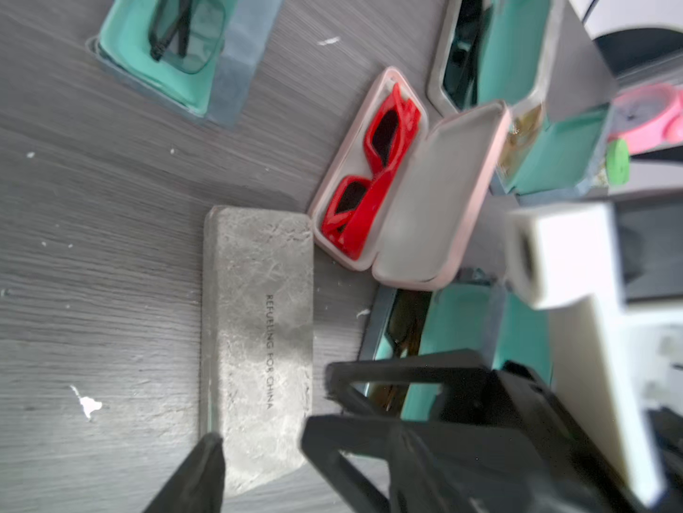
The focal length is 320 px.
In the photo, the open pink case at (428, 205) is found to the right of the gripper.
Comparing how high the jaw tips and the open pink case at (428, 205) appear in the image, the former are lower.
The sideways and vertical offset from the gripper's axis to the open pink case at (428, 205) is 9.9 cm right and 2.2 cm up.
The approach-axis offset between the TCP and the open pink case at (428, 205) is 17.7 cm.
